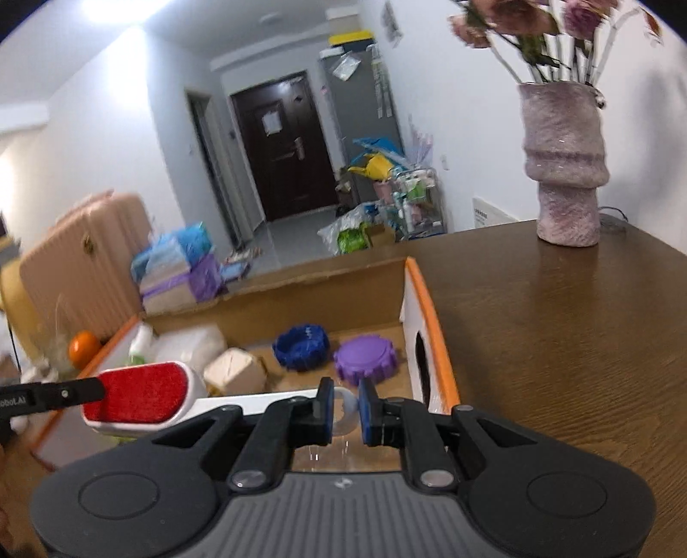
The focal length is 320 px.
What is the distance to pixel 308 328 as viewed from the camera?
31.4 centimetres

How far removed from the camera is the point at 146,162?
2149 mm

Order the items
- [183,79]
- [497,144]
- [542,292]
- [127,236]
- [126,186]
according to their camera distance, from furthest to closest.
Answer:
[183,79], [126,186], [497,144], [127,236], [542,292]

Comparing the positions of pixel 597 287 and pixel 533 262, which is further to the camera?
pixel 533 262

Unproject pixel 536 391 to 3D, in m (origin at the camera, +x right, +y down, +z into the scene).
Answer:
(0.145, 0.062, 0.205)

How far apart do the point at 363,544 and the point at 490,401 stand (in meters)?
0.204

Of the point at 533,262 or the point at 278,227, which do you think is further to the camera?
the point at 278,227

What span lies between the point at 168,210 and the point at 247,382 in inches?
107.41

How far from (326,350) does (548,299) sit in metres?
0.242

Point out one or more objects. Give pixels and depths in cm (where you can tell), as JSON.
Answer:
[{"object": "small tan box", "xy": [235, 371], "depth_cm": 25.8}, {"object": "brush", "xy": [142, 397], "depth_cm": 18.2}, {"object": "blue ridged ring", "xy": [301, 346]}, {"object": "purple ridged cap", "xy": [366, 359], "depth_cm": 26.0}, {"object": "wooden table", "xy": [558, 309], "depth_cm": 27.6}]

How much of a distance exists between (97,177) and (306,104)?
9.792 ft

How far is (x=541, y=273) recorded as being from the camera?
0.343 m

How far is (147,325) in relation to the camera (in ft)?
1.106

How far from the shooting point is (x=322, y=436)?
0.092 meters

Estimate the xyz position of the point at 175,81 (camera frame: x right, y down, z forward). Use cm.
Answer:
(-177.1, -238.9, 233.1)

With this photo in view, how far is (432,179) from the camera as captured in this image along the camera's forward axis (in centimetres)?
178.9

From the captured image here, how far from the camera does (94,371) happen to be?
252 millimetres

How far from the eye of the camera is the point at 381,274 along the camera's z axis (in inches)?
11.62
